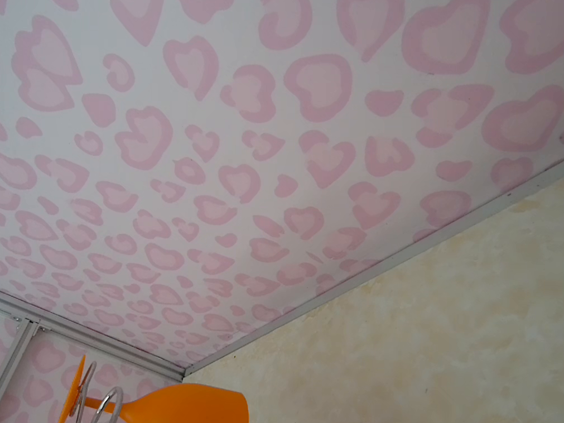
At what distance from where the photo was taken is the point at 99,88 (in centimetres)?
44.5

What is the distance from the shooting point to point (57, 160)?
521 millimetres

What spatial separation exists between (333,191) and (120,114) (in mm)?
290

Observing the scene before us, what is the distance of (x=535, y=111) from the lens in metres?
0.43

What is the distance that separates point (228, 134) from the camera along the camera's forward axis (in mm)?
472

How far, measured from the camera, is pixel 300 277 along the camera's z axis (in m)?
0.65

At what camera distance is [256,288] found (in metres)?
0.68

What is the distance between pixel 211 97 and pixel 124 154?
156 millimetres

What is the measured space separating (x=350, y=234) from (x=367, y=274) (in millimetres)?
74

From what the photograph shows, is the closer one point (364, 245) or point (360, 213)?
point (360, 213)

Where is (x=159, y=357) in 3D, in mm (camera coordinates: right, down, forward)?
(-328, 367, 938)

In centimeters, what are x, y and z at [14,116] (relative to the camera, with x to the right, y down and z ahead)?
(-35.9, -11.8, 48.0)

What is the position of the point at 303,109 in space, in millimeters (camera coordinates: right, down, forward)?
(22, -105, 442)

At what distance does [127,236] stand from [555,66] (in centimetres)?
58.5

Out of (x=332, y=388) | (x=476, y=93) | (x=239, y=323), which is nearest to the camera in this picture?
(x=476, y=93)

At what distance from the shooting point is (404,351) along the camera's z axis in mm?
463

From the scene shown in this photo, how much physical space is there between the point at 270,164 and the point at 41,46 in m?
0.29

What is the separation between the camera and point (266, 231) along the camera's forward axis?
580 millimetres

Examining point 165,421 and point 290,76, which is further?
point 290,76

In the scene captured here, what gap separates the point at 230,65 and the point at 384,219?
11.09 inches

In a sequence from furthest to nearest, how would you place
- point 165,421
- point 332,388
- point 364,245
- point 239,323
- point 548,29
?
point 239,323 > point 364,245 > point 332,388 > point 548,29 > point 165,421

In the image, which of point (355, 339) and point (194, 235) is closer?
point (355, 339)

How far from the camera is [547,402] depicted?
0.33 m
